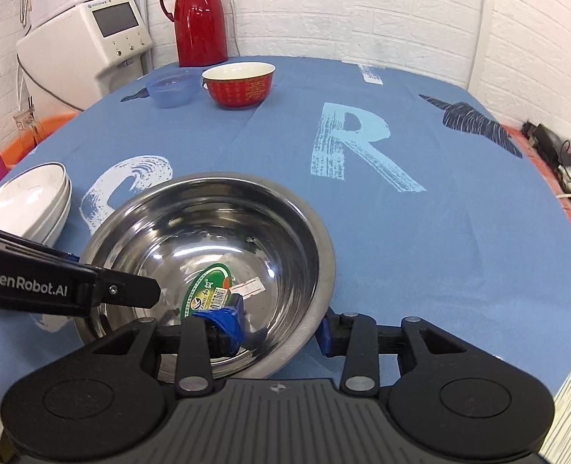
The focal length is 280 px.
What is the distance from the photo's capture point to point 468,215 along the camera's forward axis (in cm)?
23.3

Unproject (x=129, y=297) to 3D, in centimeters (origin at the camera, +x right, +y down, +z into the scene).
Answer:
(-7.3, 3.1, 11.7)

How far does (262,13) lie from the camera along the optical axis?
607 millimetres

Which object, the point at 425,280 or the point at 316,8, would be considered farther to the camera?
the point at 316,8

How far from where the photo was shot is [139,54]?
2.258ft

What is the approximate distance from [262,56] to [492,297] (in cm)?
77.9

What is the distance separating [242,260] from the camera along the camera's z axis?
0.173 metres

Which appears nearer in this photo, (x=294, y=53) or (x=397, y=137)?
(x=397, y=137)

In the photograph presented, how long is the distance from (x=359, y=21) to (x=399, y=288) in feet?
2.358

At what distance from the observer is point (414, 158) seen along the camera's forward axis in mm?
298

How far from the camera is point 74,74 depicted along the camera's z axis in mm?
553

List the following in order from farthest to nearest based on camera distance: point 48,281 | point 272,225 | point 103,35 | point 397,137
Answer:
point 103,35, point 397,137, point 272,225, point 48,281

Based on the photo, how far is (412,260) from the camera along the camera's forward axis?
198mm

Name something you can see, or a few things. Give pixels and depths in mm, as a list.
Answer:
- blue tablecloth (412, 250): 204 mm
- red bowl (239, 85): 343 mm
- steel bowl (218, 258): 174 mm

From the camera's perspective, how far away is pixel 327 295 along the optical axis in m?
0.116

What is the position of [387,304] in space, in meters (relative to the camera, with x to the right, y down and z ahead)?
(0.067, 0.047, 0.173)

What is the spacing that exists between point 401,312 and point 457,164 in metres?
0.229

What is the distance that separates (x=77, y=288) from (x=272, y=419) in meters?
0.086
